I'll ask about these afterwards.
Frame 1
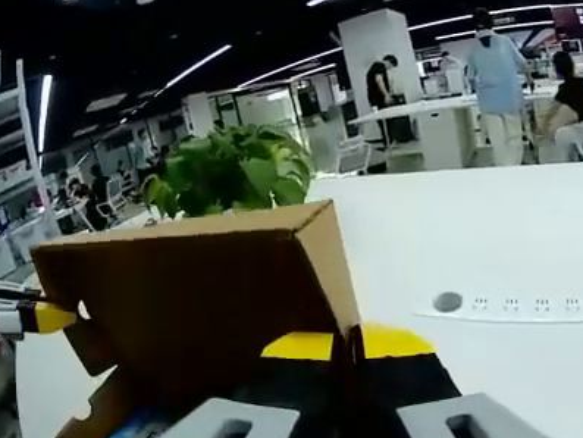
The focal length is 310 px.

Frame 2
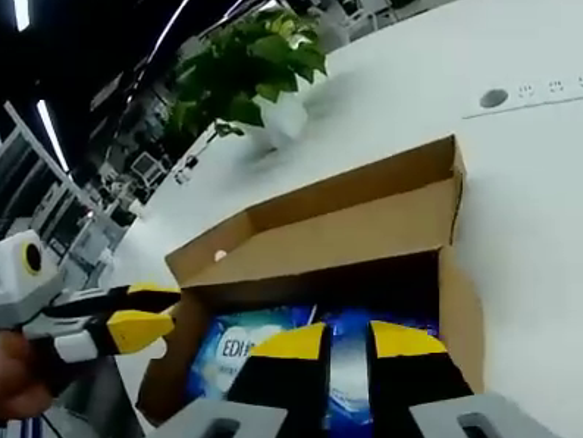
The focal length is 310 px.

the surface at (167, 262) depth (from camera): 0.33 m
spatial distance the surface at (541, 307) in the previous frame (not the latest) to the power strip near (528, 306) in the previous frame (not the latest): 0.02 m
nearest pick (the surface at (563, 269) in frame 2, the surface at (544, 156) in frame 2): the surface at (563, 269) in frame 2
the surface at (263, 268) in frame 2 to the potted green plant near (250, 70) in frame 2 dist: 0.41 m
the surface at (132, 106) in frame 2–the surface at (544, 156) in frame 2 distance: 6.38 m
